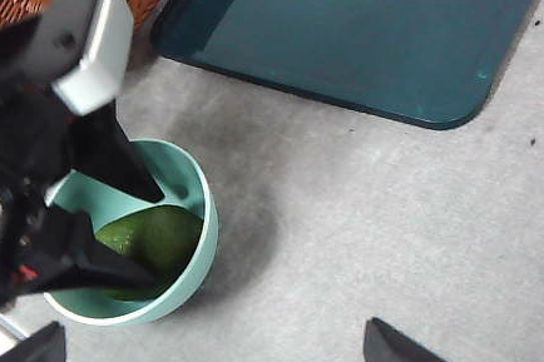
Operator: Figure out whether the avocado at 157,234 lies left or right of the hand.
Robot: left
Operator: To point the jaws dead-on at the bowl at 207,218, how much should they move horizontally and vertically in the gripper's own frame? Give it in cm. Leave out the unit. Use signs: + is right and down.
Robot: [-0.4, 5.1]
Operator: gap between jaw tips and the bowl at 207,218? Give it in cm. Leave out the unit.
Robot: 19.4
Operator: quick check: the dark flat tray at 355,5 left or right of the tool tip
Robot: right
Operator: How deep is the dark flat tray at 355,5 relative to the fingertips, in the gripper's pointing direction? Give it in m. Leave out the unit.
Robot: 0.323
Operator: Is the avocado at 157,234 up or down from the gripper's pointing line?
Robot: down
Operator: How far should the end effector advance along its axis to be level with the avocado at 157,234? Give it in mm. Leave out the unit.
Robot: 197
